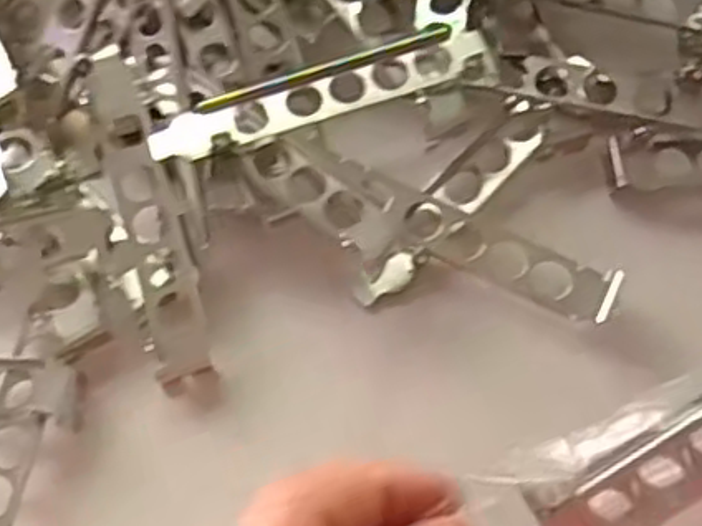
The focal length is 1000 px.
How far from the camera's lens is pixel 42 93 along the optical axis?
0.354m

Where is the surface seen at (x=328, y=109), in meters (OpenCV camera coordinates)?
(-0.008, -0.052, 0.337)

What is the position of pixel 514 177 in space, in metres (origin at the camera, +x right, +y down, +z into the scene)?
(0.058, -0.031, 0.357)

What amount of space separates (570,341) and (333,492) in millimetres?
125

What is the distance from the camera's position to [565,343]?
33.5 cm

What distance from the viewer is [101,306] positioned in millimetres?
335

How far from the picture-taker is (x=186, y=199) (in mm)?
339

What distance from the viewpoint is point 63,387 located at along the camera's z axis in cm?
32.5

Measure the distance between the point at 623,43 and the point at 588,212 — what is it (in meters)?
0.065

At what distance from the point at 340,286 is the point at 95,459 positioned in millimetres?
98

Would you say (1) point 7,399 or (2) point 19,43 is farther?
(2) point 19,43

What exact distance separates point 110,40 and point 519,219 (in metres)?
0.160

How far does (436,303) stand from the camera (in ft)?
1.126

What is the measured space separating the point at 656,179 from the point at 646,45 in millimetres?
52

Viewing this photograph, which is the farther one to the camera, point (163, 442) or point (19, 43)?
point (19, 43)

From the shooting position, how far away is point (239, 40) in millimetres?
355

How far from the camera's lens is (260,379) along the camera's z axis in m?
0.341

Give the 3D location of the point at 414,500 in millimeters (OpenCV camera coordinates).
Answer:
(15, 57, 251)

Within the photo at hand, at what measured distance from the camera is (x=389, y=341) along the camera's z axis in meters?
0.344

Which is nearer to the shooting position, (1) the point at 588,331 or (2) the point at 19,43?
(1) the point at 588,331

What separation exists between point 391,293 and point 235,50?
0.341 feet
